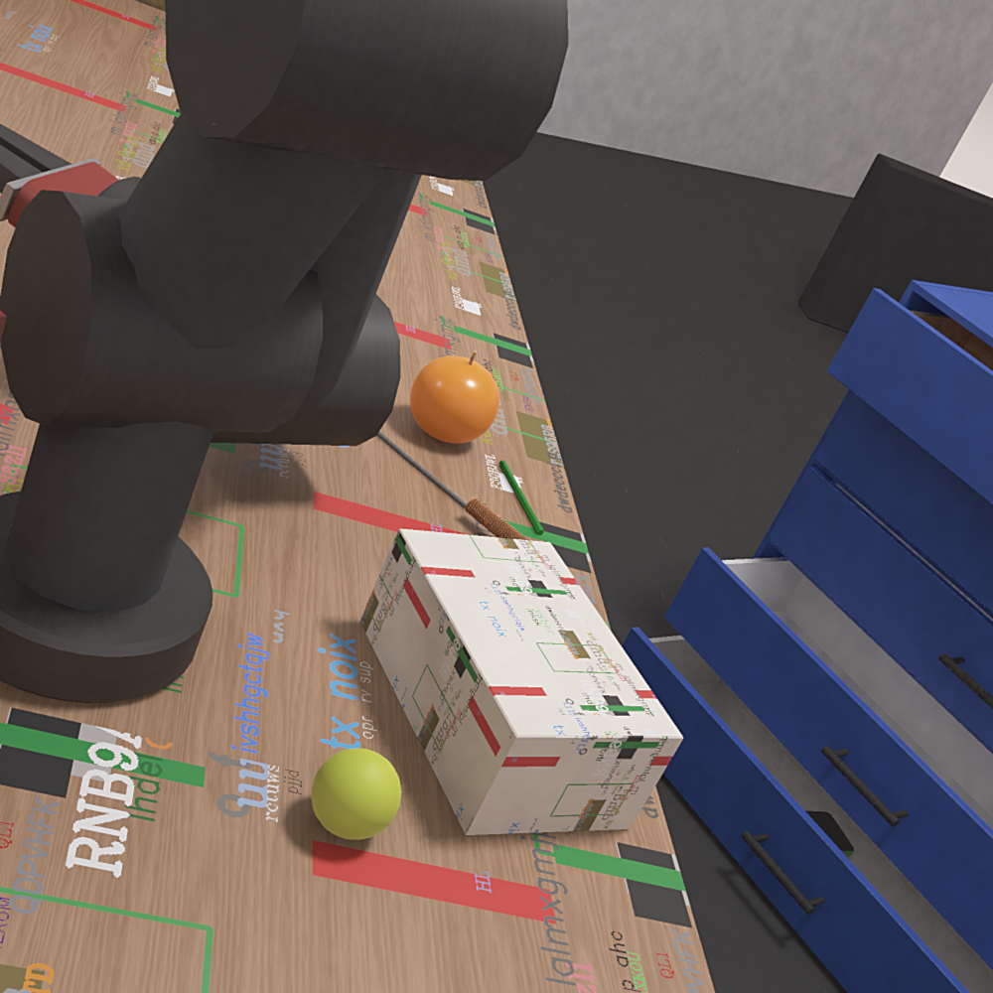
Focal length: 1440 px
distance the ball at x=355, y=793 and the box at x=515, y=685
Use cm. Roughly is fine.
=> Around 10 cm
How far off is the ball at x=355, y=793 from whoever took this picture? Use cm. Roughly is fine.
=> Around 62 cm
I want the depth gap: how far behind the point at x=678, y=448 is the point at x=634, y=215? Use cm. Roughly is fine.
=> Around 126 cm
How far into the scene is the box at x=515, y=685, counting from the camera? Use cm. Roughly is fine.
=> Around 68 cm
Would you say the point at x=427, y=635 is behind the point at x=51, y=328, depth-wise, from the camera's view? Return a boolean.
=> True
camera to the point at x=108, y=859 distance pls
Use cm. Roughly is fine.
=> Around 58 cm
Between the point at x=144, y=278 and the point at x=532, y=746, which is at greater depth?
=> The point at x=532, y=746
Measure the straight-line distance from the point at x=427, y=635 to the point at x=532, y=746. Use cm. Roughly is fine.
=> Around 10 cm
